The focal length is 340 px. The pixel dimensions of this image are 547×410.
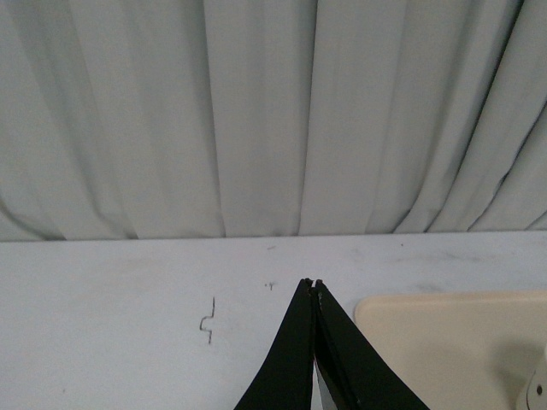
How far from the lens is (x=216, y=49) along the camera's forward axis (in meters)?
0.36

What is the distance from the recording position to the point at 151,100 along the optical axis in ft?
1.30

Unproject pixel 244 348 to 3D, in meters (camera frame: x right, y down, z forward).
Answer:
(-0.032, 0.158, 0.385)

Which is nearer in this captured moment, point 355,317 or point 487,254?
point 355,317

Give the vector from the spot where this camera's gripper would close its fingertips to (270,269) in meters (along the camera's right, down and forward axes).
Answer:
(-0.013, 0.065, 0.394)

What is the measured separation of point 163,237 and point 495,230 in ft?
1.81

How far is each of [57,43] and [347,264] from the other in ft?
1.49

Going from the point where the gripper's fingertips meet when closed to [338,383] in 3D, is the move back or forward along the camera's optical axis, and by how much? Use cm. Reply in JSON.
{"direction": "back", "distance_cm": 3.2}

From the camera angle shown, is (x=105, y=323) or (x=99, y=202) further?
(x=99, y=202)

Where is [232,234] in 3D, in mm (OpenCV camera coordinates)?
(-65, 39, 543)

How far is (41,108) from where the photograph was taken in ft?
1.29

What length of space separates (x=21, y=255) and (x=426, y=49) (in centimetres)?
63.5

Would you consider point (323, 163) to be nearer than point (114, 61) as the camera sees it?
No

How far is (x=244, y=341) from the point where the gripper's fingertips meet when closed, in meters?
0.32

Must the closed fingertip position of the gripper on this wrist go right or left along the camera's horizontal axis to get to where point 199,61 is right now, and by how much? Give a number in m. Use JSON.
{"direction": "left", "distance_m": 0.091}

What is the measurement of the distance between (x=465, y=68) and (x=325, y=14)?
18.0 centimetres

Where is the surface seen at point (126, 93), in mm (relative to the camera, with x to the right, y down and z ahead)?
(-167, -133, 387)

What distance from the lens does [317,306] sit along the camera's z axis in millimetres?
85

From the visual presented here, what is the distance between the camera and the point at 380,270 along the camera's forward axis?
0.49 metres

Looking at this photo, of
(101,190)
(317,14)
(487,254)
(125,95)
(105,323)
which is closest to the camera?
(317,14)

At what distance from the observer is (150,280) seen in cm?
47.8

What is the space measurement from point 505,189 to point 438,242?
12.4 cm

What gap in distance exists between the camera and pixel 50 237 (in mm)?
546

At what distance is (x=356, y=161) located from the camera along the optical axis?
459mm

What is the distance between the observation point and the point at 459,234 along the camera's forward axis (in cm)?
56.9

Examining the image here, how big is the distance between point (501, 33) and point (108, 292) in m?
0.58

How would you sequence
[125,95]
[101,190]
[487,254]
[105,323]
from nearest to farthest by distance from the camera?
[125,95]
[105,323]
[101,190]
[487,254]
